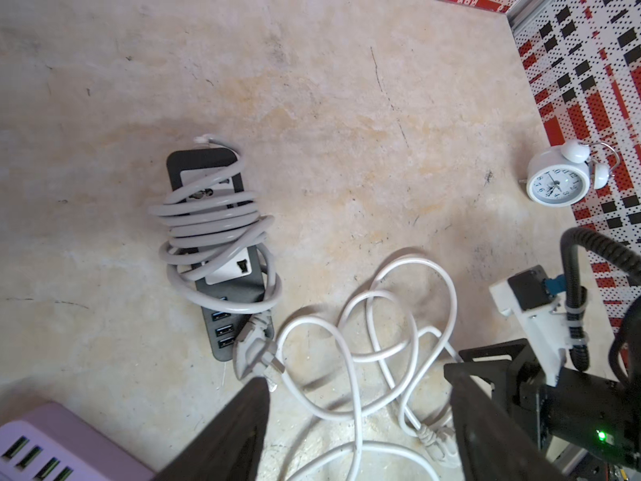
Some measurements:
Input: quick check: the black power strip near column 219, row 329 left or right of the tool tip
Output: left
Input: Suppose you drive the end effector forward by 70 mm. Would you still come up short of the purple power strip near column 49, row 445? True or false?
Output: false
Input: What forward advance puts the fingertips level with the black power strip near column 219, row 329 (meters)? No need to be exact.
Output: 0.10
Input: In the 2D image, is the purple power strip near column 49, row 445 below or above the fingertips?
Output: below
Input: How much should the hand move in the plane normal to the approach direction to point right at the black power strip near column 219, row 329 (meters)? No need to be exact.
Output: left by 0.11; down by 0.07
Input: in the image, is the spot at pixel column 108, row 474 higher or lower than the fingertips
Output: lower
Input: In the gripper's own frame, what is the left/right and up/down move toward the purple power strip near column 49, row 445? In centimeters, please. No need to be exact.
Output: left by 20; down by 10
